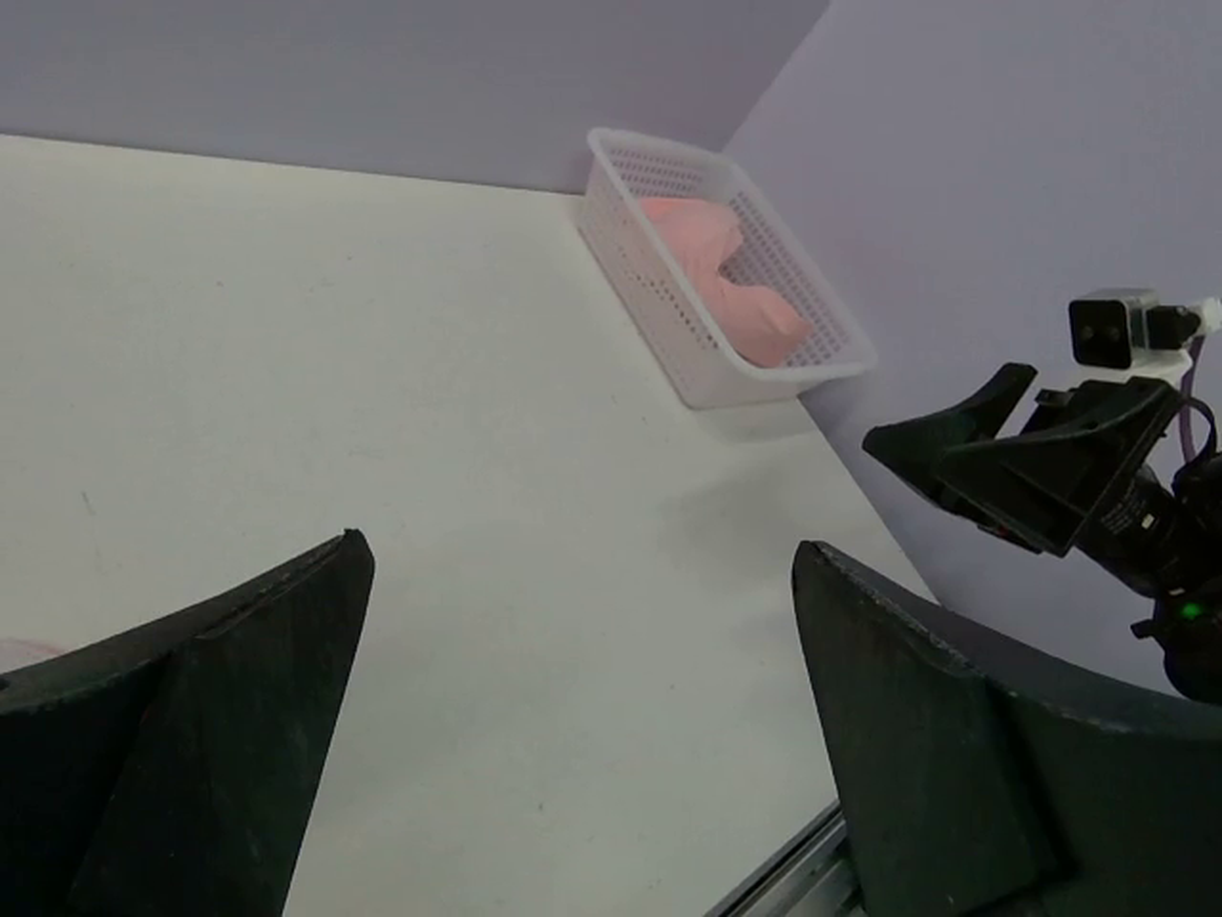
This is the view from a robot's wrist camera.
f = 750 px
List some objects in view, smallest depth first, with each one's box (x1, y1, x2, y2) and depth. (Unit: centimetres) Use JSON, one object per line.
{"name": "white plastic basket", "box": [579, 128, 876, 409], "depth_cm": 74.0}
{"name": "pink cloth", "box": [638, 199, 813, 369], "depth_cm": 82.5}

